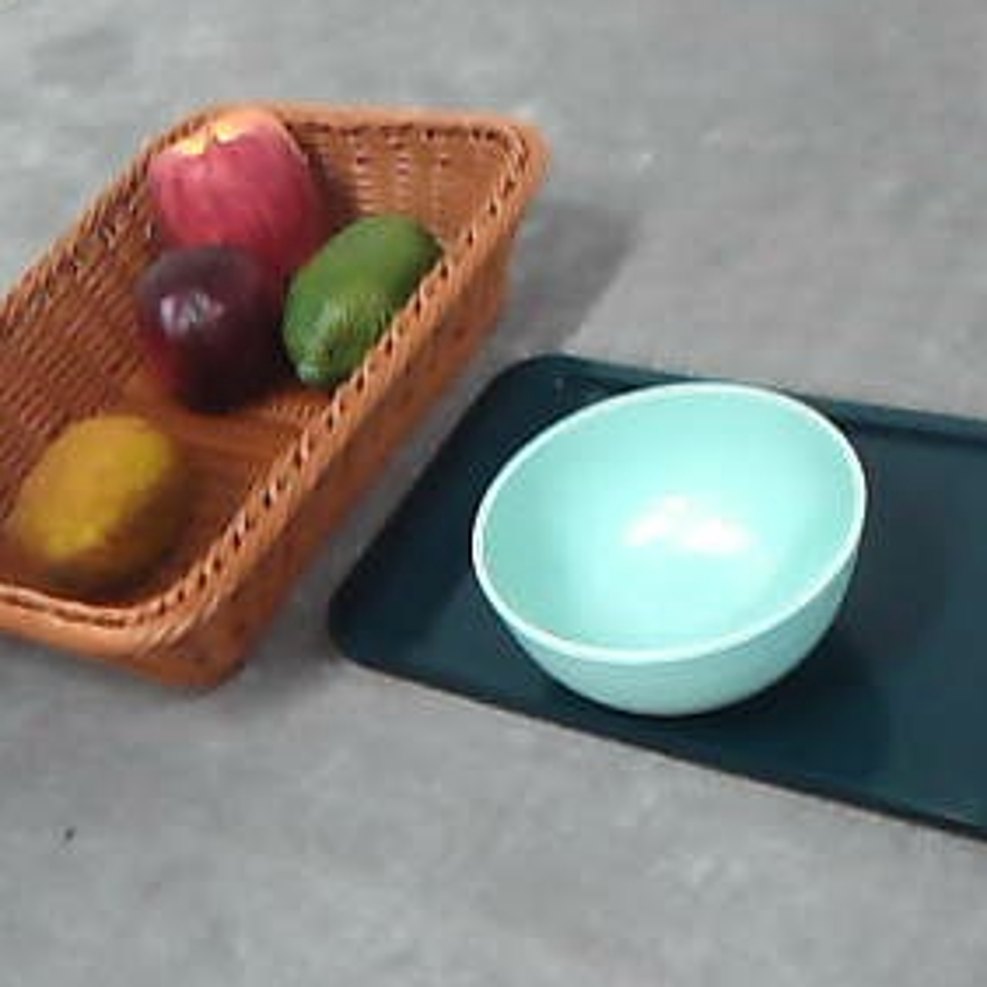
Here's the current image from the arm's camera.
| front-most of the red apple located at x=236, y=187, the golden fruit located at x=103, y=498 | The golden fruit |
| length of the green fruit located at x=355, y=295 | 0.074 m |
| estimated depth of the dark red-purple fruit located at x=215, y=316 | 0.608 m |
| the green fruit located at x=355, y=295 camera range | 0.596 m |
